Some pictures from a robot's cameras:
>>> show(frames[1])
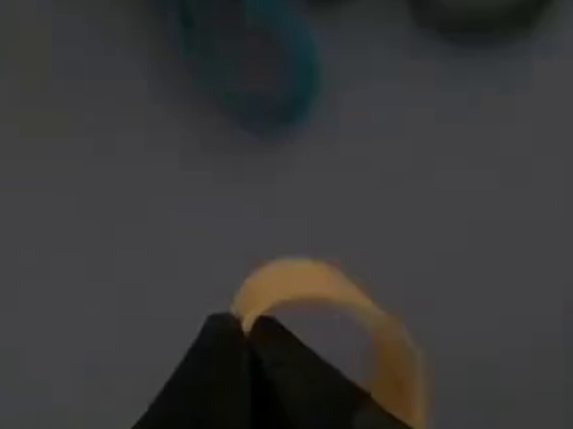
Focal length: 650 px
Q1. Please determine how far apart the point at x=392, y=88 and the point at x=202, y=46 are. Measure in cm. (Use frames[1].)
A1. 7.3 cm

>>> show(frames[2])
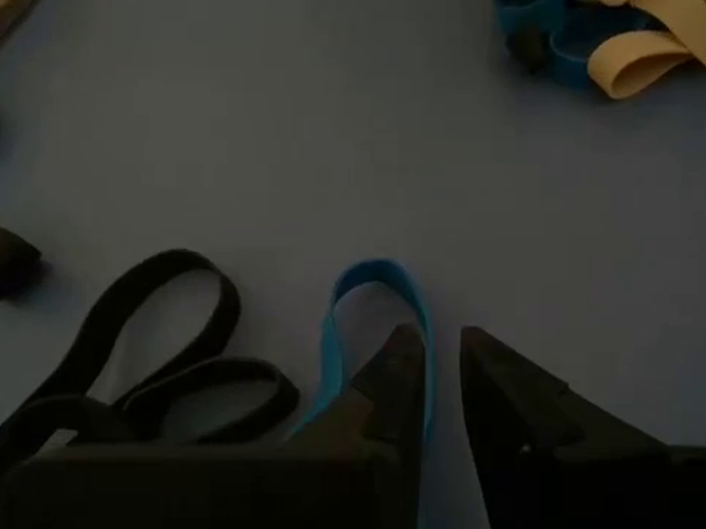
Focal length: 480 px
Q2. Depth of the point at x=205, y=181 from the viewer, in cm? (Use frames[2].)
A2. 23.1 cm

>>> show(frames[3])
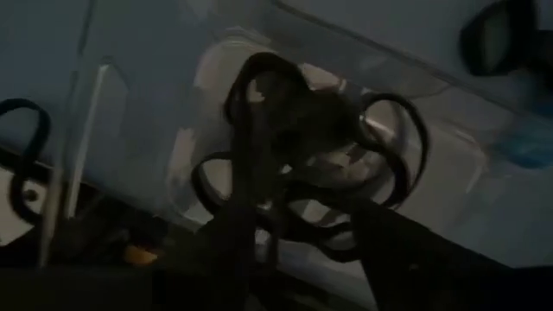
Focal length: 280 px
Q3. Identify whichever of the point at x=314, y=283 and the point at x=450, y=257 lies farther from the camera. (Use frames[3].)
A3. the point at x=314, y=283

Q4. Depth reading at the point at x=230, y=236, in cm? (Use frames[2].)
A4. 21.2 cm

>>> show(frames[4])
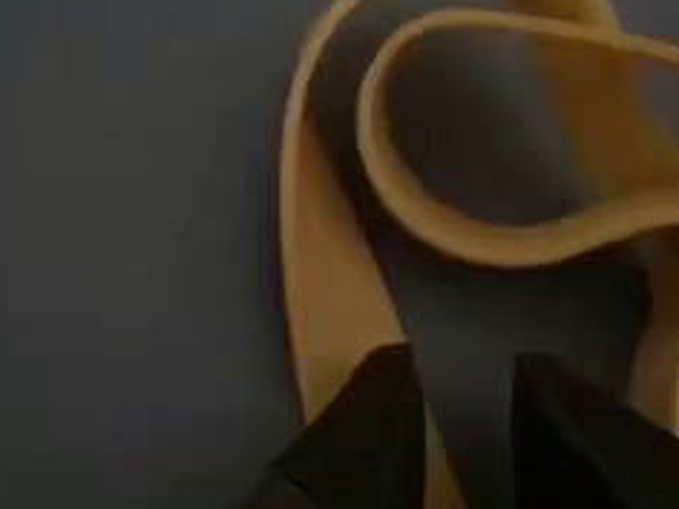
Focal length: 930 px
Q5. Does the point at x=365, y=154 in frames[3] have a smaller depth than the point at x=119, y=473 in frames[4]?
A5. nope

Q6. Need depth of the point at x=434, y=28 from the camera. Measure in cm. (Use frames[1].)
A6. 22.8 cm

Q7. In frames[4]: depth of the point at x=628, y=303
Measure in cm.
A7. 12.9 cm

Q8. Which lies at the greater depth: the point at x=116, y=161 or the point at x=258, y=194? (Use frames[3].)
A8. the point at x=116, y=161

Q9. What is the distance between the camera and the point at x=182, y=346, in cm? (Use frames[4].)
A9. 10.9 cm

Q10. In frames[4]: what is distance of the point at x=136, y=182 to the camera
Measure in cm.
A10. 11.4 cm

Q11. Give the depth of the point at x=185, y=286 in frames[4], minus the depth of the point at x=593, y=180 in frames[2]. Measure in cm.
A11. -7.4 cm

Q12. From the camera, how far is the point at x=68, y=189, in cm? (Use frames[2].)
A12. 24.9 cm

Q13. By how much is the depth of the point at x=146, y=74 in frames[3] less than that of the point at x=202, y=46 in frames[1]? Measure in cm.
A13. 4.6 cm

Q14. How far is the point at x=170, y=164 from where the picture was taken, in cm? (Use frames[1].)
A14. 23.3 cm

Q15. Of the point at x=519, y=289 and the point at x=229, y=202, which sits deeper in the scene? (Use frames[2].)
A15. the point at x=229, y=202

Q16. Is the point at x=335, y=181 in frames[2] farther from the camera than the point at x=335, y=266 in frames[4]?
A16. yep

